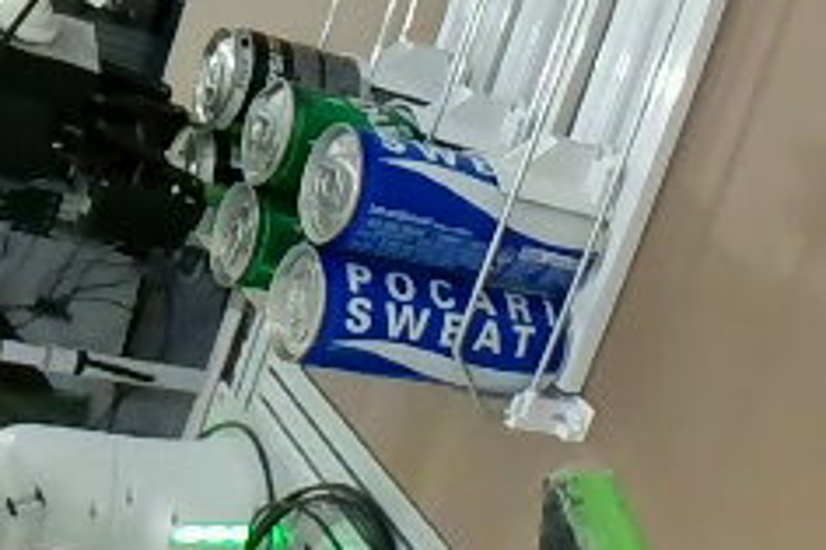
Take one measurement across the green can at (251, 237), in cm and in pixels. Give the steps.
Actual size ≈ 4.6 cm
Endpoints: (224, 281), (273, 204)
Size in pixels = √((273 - 224)² + (281 - 204)²) = 91 px
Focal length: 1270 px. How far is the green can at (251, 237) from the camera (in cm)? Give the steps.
Depth = focal length × actual size / size in pixels = 1270 × 4.6 / 91 = 64.2 cm
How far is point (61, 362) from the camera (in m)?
2.96
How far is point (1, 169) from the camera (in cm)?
62.1
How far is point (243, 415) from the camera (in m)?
1.22
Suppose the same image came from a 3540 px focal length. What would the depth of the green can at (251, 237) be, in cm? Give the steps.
Depth = focal length × actual size / size in pixels = 3540 × 4.6 / 91 = 178.9 cm
